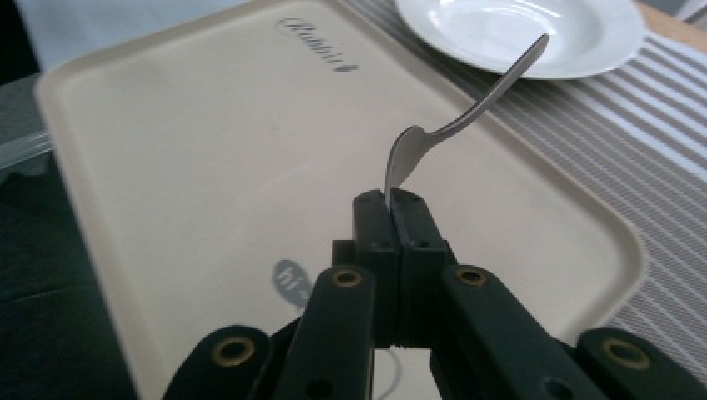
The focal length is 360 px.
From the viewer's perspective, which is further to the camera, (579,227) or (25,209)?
(25,209)

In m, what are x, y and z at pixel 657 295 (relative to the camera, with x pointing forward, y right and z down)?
(0.206, 0.174, 0.055)

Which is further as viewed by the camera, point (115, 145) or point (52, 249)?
point (115, 145)

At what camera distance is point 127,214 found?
227mm

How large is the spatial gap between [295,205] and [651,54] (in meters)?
0.357

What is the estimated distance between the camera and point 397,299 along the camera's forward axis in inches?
3.22

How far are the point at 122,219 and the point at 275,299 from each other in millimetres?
113

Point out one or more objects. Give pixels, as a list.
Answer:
- spoon (466, 114)

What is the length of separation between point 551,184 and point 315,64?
0.209m

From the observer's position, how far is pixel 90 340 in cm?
18.6

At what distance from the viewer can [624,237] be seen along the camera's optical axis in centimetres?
21.5

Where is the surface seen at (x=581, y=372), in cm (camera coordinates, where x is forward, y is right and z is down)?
(4.9, 3.1, 2.4)

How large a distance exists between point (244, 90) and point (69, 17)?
213 millimetres

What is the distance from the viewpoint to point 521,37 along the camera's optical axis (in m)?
0.328

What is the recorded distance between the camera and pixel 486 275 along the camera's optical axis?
0.074 meters

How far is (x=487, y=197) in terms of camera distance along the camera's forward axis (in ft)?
0.782

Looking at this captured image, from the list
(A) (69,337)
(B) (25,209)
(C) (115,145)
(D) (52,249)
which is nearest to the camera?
(A) (69,337)

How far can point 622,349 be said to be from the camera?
0.187 ft
